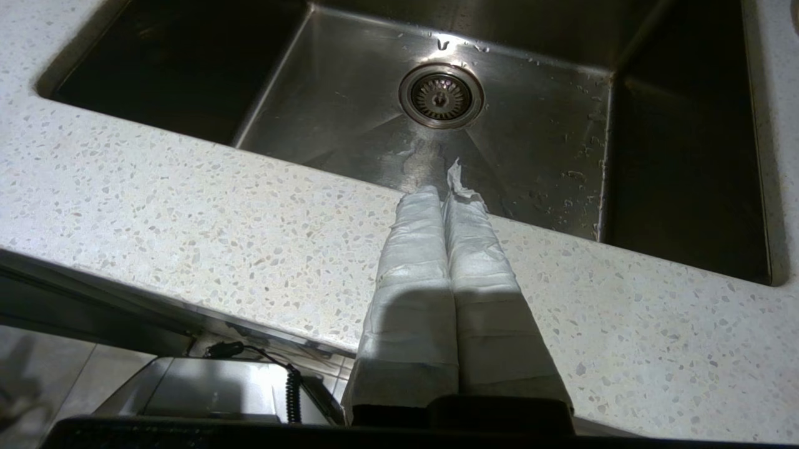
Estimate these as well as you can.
Checking: how far is the drain strainer from my camera right now?
A. 13 cm
B. 6 cm
C. 58 cm
D. 27 cm
C

What does the drain strainer measure across?
A. 12 cm
B. 22 cm
C. 3 cm
D. 6 cm
A

